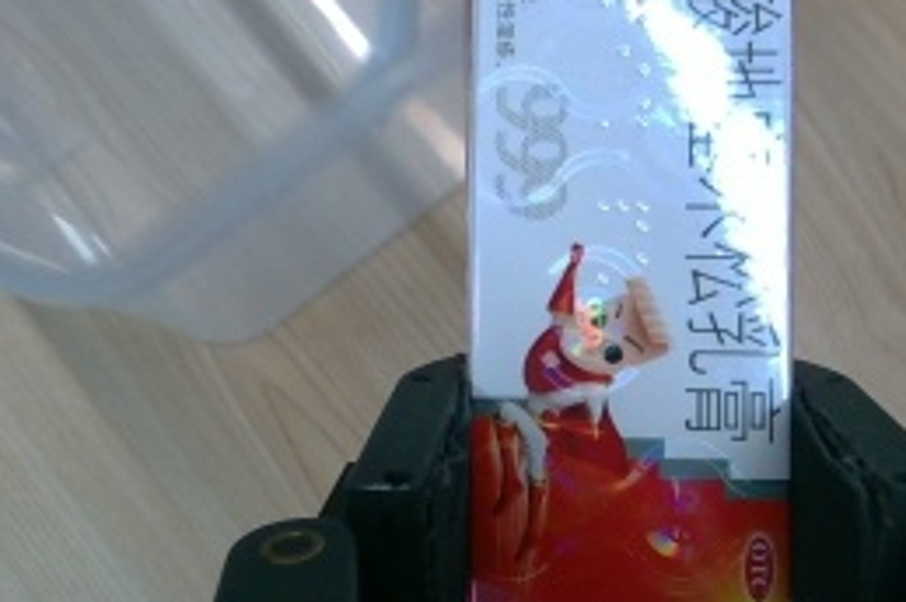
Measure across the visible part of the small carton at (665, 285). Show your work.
Physical size ~ 3.8 cm
Endpoints: (473, 285), (788, 285)
Size in the image = 788 - 473 = 315 px
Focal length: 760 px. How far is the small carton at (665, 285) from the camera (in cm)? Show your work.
Depth = focal length * physical size / size in the image = 760 * 3.8 / 315 = 9.2 cm
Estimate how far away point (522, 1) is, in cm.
9.2
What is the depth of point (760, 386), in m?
0.091
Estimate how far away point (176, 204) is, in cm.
26.2
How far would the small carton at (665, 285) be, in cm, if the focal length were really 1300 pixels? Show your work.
Depth = focal length * physical size / size in the image = 1300 * 3.8 / 315 = 15.7 cm
